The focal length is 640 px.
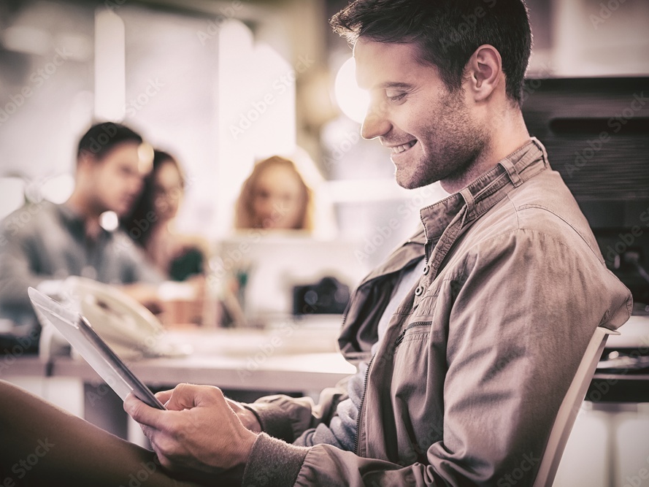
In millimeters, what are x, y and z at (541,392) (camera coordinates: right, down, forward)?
(269, 185, 806)

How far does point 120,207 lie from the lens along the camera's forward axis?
3296mm

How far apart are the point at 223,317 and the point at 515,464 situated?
2.17 metres

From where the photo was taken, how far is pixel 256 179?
12.9 feet

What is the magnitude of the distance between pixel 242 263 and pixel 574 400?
199cm

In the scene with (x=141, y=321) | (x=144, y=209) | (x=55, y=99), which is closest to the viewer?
(x=141, y=321)

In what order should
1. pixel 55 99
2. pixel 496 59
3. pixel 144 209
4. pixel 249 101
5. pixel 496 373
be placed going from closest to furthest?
pixel 496 373 → pixel 496 59 → pixel 144 209 → pixel 55 99 → pixel 249 101

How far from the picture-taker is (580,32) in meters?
4.05

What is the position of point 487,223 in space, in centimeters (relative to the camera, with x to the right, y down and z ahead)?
(25, -3, 101)

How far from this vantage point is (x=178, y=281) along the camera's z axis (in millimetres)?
3832

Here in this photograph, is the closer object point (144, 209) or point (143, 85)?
point (144, 209)

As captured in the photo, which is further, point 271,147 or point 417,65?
point 271,147

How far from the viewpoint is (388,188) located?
18.2 feet

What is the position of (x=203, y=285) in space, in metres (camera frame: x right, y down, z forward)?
(-0.66, 0.23, 3.50)

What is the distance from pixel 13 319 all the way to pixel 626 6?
12.1 ft

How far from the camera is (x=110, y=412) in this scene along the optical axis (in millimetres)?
2110

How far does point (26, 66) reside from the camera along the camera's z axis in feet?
15.4

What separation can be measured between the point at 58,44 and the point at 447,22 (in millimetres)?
4419

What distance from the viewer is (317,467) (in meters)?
0.91

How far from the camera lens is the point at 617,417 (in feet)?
4.81

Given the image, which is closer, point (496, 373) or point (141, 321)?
point (496, 373)

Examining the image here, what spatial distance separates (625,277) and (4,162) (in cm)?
441

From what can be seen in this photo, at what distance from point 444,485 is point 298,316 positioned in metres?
1.90
